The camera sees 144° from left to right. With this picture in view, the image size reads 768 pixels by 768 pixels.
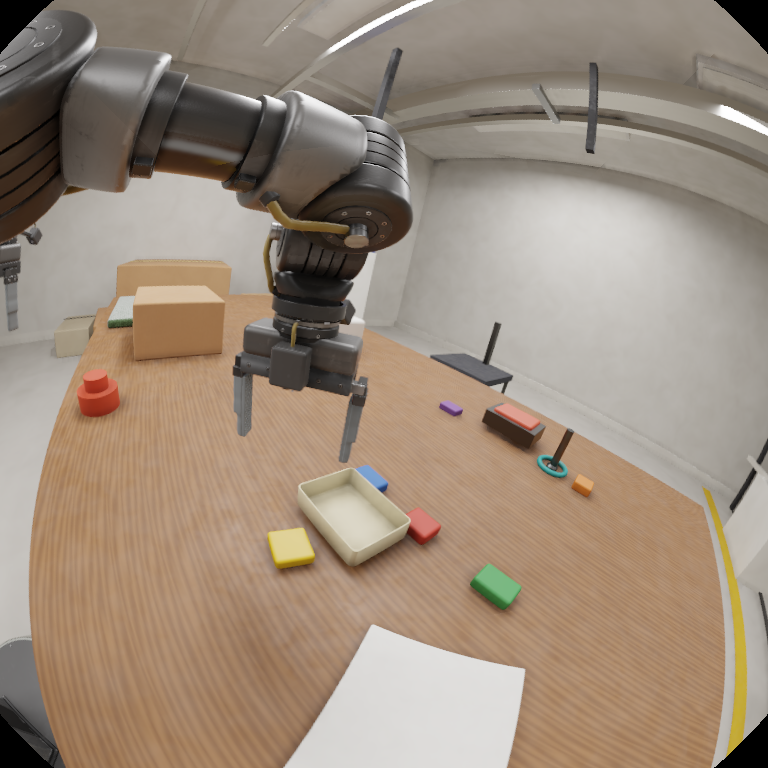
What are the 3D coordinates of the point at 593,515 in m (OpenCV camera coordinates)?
(0.521, 0.327, 0.586)

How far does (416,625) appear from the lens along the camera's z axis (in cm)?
31.8

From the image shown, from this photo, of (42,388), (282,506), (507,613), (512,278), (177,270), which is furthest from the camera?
(512,278)

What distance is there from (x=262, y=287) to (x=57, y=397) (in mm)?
3250

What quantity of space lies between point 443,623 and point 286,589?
0.720 feet

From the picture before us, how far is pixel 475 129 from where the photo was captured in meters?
3.377

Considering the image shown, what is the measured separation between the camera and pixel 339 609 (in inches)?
12.71

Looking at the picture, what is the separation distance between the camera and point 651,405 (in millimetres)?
3076

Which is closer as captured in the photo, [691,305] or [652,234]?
[691,305]

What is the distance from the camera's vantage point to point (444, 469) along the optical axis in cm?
68.4

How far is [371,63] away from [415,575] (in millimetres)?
4424

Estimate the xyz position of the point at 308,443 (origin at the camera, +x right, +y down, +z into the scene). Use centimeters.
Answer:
(-17.0, 13.4, 66.5)

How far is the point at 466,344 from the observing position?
5.266 metres

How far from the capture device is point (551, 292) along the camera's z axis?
4.024 m

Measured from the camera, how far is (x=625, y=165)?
253.5 cm

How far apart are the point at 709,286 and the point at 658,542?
432.0 centimetres

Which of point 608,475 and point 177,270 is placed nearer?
point 608,475

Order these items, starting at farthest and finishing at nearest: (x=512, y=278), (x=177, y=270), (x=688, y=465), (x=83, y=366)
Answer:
1. (x=512, y=278)
2. (x=688, y=465)
3. (x=177, y=270)
4. (x=83, y=366)

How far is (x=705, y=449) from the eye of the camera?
2432 millimetres

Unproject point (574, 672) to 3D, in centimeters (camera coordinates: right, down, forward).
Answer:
(27.1, 41.1, 23.1)

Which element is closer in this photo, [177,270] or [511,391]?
[177,270]

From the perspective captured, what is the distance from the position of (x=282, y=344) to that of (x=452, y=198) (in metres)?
6.063

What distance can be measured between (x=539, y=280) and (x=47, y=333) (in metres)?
7.052
